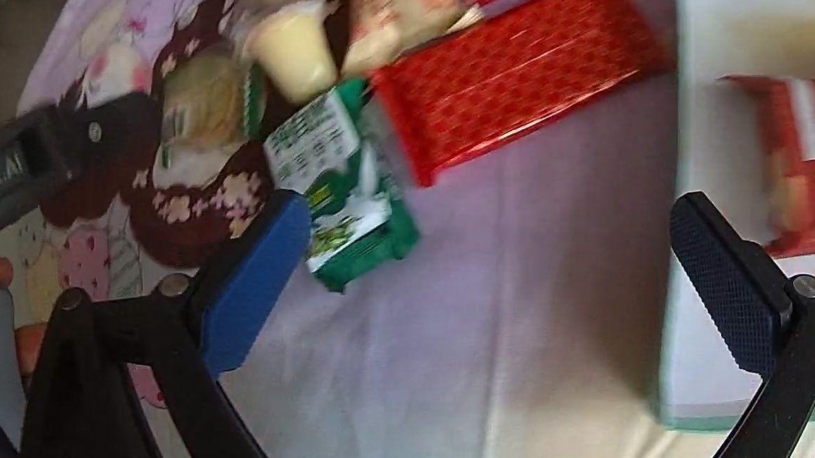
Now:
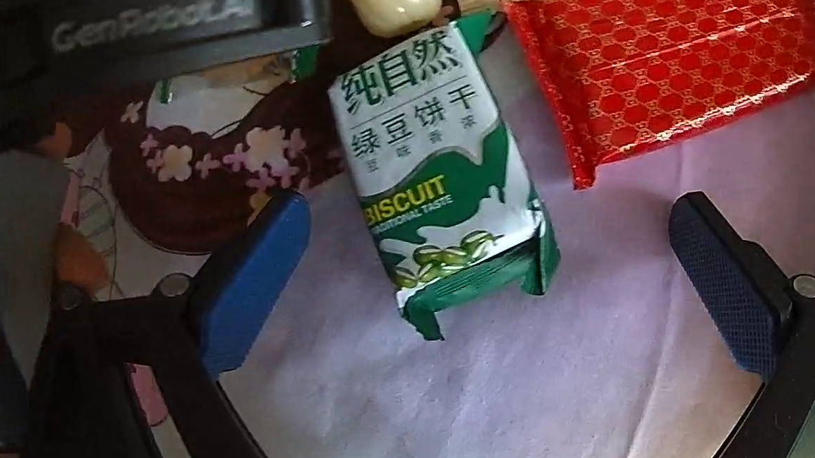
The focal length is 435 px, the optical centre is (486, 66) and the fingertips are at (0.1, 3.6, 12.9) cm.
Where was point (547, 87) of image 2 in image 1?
[399, 123]
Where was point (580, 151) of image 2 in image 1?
[423, 162]
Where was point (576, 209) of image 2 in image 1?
[429, 203]
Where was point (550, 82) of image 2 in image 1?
[401, 119]
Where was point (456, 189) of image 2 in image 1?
[334, 192]
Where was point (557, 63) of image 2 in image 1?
[404, 105]
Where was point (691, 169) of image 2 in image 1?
[513, 166]
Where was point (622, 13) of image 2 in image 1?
[449, 62]
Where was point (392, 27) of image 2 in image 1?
[303, 97]
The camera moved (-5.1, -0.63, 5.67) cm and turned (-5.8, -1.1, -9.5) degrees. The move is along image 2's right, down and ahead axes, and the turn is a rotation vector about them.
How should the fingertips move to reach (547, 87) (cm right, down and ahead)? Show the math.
Same point in image 1: (399, 123)
Lens distortion: small
Corrected for the turn = (399, 123) rotated by (5.8, 1.1, 9.5) degrees = (404, 64)
Parallax in x = 404 - 547 = -143 px
Pixels from centre = 404 - 486 = -82 px
Depth = (focal length × move right - pixels from centre × move ahead) / parallax = (435 × (-5.1) - (-82) × 5.67) / (-143) = (-2218.5 - (-464.94)) / (-143) = -1753.56 / (-143) = 12.3 cm
Right of the camera = (x - centre x) × depth / focal length = (547 - 486) × 12.3 / 435 = 1.7 cm
Down from the camera = (y - centre y) × depth / focal length = (87 - 66) × 12.3 / 435 = 0.6 cm
From the fingertips = (right, down, depth) - fingertips = (1.7, 0.6, 12.3) - (0.1, 3.6, 12.9) = (1.6, -3.0, -0.6) cm
Between the fingers? no
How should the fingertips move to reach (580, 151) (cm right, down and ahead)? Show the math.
Same point in image 1: (423, 162)
Lens distortion: small
Corrected for the turn = (423, 162) rotated by (5.8, 1.1, 9.5) degrees = (421, 106)
Parallax in x = 421 - 580 = -159 px
Pixels from centre = 421 - 486 = -65 px
Depth = (focal length × move right - pixels from centre × move ahead) / parallax = (435 × (-5.1) - (-65) × 5.67) / (-159) = (-2218.5 - (-368.55)) / (-159) = -1849.95 / (-159) = 11.6 cm
Right of the camera = (x - centre x) × depth / focal length = (580 - 486) × 11.6 / 435 = 2.5 cm
Down from the camera = (y - centre y) × depth / focal length = (151 - 66) × 11.6 / 435 = 2.3 cm
From the fingertips = (right, down, depth) - fingertips = (2.5, 2.3, 11.6) - (0.1, 3.6, 12.9) = (2.4, -1.3, -1.3) cm
Between the fingers? maybe
